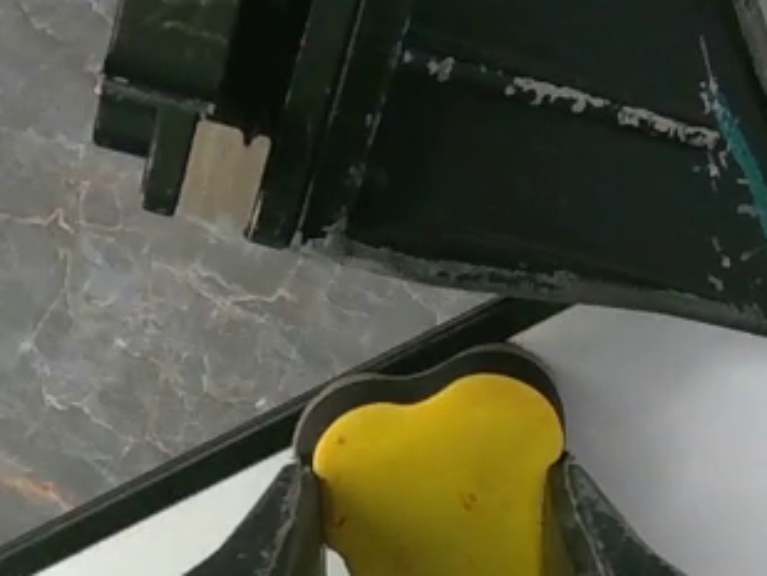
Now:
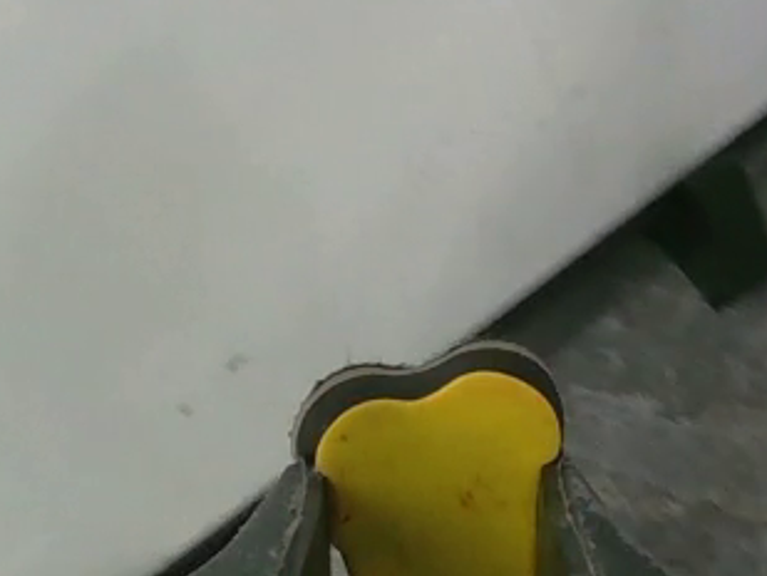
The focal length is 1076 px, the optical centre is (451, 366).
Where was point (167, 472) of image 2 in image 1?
out of view
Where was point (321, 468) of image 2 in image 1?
on the gripper
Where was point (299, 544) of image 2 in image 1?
on the gripper
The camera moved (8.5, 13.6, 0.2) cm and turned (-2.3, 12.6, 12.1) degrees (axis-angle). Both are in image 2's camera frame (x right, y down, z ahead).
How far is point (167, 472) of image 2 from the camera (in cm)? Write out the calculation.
Same point in image 1: out of view, so can't triangulate
Depth: about 22.3 cm
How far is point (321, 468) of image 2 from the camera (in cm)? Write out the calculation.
Same point in image 1: it moves with the camera, so can't triangulate
Depth: about 14.0 cm
